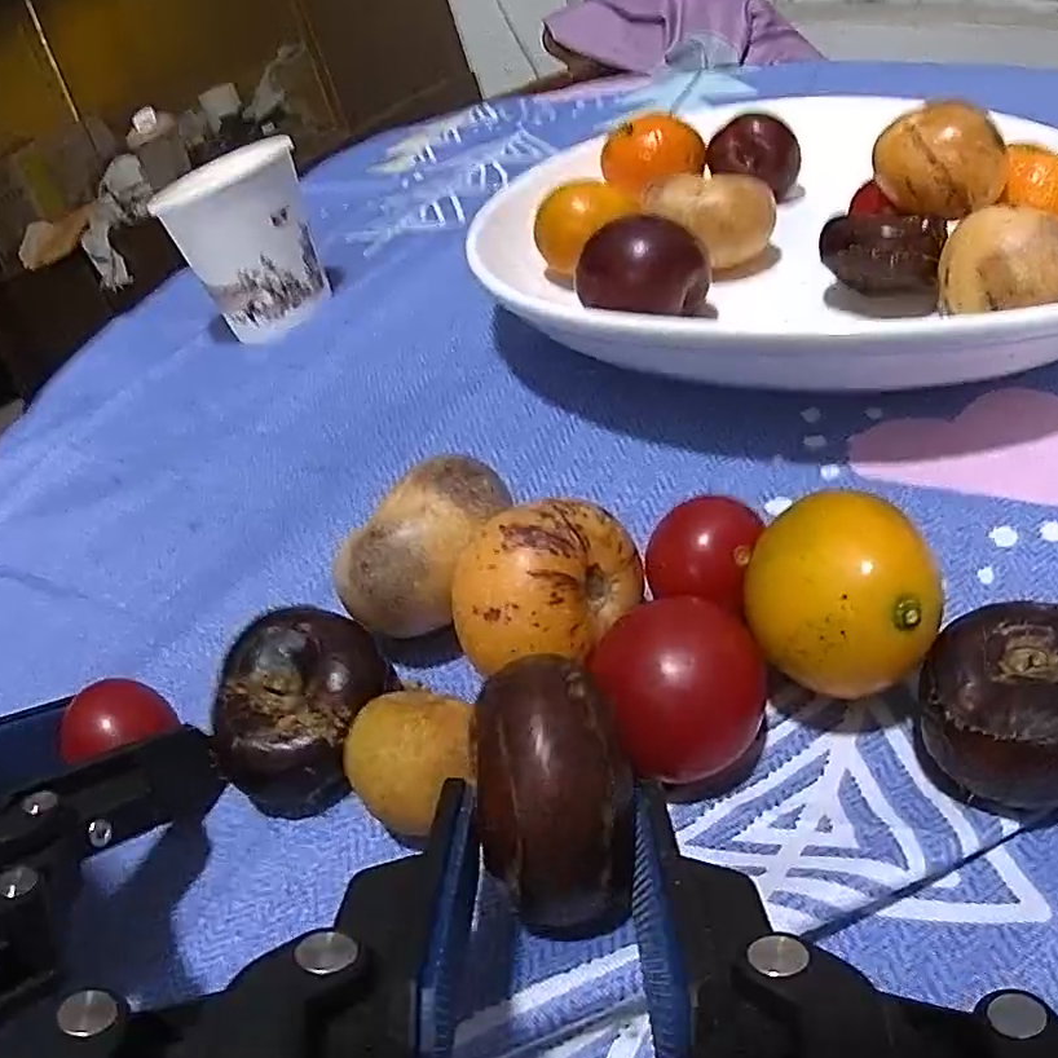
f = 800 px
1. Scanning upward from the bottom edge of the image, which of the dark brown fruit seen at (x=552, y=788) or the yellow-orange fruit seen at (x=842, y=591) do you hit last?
the yellow-orange fruit
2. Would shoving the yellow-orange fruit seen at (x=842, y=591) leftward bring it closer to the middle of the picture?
yes
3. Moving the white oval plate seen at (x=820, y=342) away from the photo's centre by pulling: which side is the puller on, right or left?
right
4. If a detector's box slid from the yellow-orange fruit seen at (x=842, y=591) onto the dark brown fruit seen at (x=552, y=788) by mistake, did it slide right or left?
left
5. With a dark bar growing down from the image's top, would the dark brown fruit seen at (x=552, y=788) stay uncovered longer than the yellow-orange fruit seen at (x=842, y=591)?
yes
